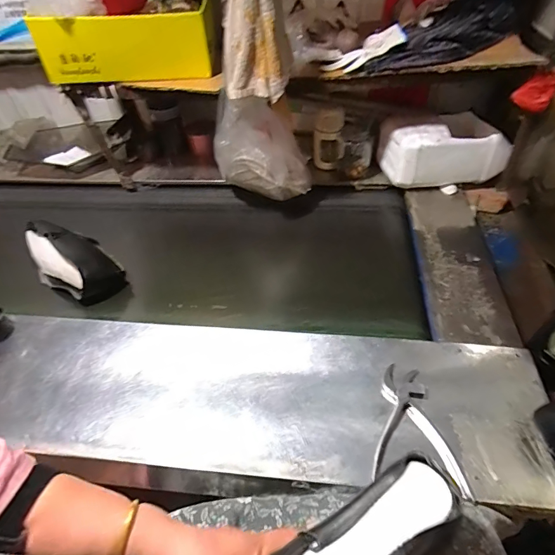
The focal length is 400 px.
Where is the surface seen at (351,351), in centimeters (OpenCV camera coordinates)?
(11.6, 11.6, 62.5)

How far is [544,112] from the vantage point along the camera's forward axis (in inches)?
30.41

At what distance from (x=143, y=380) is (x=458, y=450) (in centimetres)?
45.4

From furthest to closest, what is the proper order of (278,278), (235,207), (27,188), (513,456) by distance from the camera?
1. (27,188)
2. (235,207)
3. (278,278)
4. (513,456)

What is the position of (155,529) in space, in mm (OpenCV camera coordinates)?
(-103, 213, 338)

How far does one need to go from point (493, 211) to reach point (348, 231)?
1.229ft

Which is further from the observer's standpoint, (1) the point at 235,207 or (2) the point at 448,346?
(1) the point at 235,207

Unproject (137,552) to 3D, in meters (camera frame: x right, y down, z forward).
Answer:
(-0.113, 0.224, 0.325)

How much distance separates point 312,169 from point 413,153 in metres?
0.304

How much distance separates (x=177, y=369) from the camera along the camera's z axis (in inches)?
24.48

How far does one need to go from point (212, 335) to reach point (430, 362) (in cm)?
34.6

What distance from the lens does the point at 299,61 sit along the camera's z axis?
0.848 metres

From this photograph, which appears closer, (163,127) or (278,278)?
(278,278)

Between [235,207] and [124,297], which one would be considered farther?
[235,207]

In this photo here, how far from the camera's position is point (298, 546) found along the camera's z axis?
34.4 cm

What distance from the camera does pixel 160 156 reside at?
3.757ft

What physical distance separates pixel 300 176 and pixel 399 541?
73.0cm

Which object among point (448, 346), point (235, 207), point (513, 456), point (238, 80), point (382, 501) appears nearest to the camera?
point (382, 501)

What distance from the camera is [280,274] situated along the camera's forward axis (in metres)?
0.900

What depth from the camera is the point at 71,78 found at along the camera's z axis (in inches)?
33.60

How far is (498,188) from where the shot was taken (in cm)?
96.9

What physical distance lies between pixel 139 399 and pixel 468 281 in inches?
23.55

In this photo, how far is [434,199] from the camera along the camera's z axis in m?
0.953
